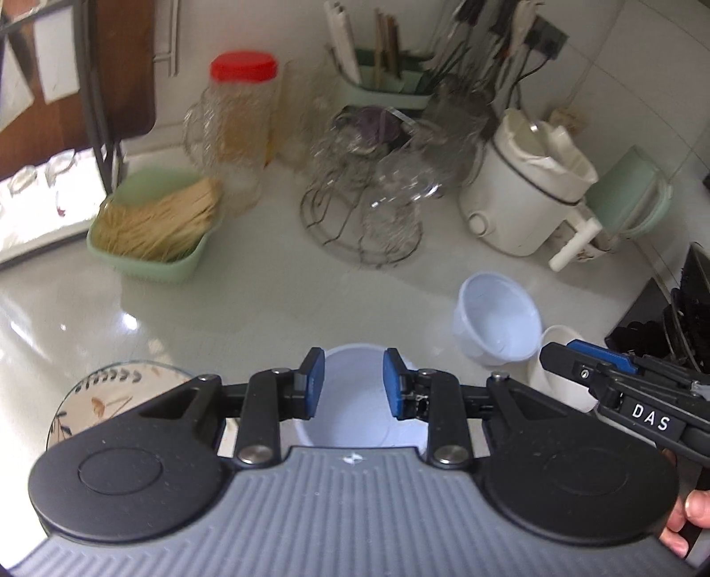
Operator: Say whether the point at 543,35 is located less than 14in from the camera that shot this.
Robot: no
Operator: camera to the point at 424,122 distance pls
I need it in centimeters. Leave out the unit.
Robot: 40.6
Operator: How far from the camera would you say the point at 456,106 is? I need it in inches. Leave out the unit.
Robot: 17.4
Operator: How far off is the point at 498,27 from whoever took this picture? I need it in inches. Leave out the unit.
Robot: 15.5
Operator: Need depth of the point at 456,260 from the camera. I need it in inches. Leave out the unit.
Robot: 17.8
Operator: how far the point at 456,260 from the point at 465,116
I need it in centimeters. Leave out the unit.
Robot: 21.5
